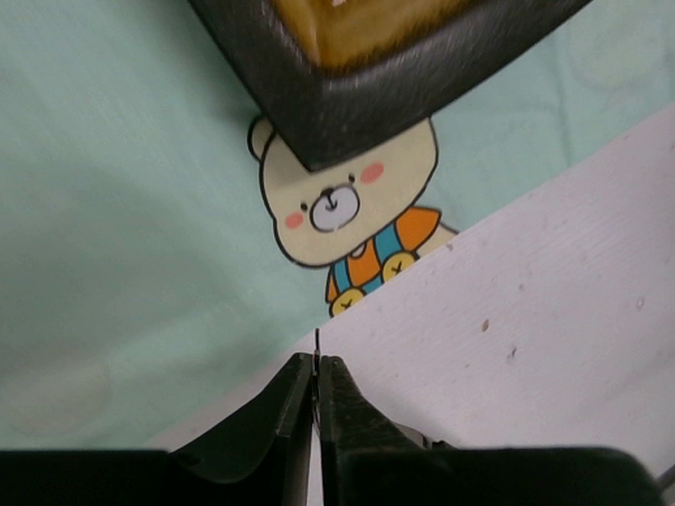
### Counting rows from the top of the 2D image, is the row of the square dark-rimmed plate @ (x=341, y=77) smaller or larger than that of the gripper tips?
smaller

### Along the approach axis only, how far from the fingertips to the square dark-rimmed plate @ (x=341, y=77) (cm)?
6 cm

